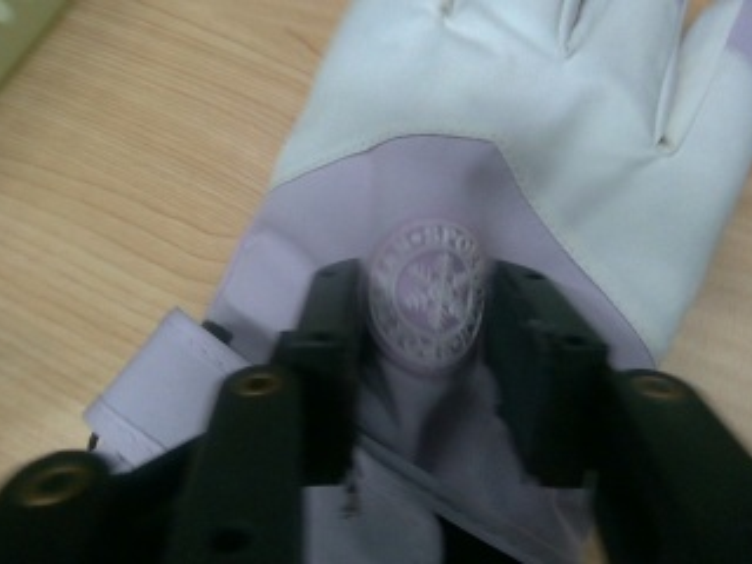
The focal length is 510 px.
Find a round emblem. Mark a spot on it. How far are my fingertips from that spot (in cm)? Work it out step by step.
Where the fingertips would meet: pixel (415, 311), depth ≈ 11.2 cm
Round emblem: pixel (428, 264), depth ≈ 9.0 cm
Ahead = object depth - fingertip depth = 9.0 - 11.2 = -2.2 cm
Right of the fingertips ≈ 0.1 cm
Down from the fingertips ≈ -1.0 cm
Total distance = √(ahead² + right² + down²) = √((-2.2)² + 0.1² + (-1.0)²) = 2.4 cm
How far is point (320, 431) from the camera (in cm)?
7.0
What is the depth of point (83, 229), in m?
0.203
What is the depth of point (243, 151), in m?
0.205
